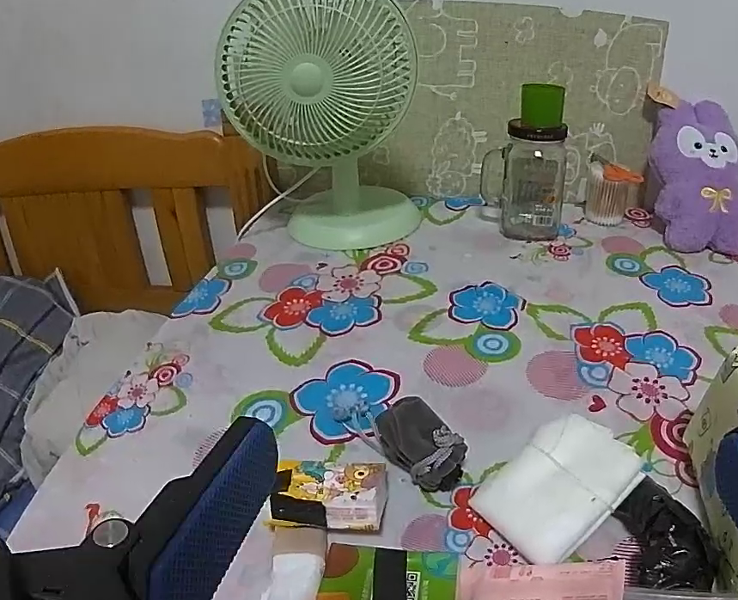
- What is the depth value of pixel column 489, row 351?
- It's 0.450 m away.
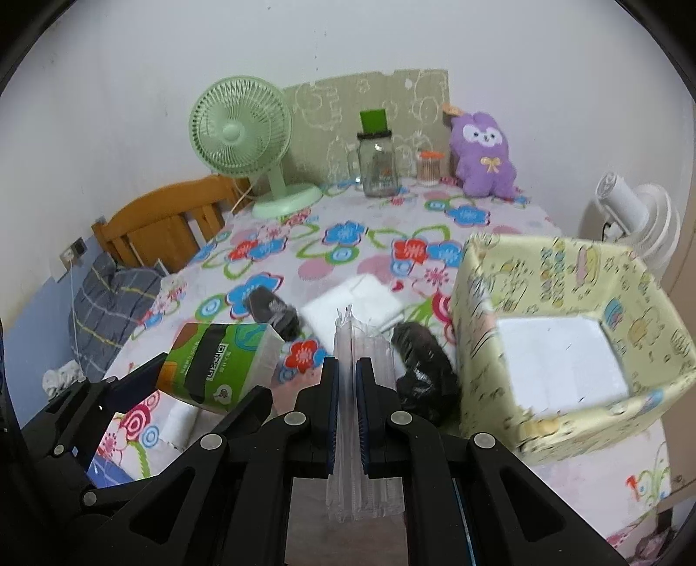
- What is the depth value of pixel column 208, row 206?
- It's 0.727 m away.
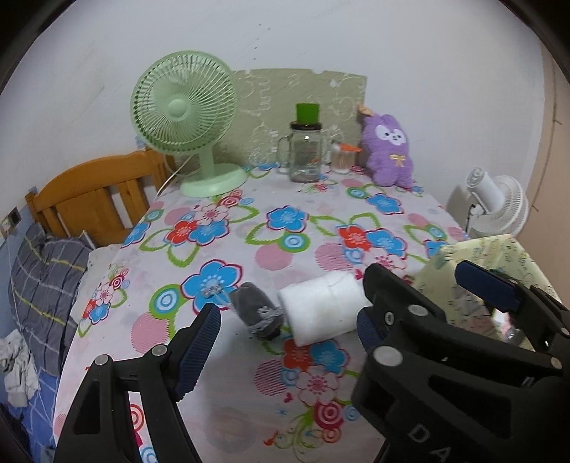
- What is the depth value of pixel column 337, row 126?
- It's 0.543 m away.
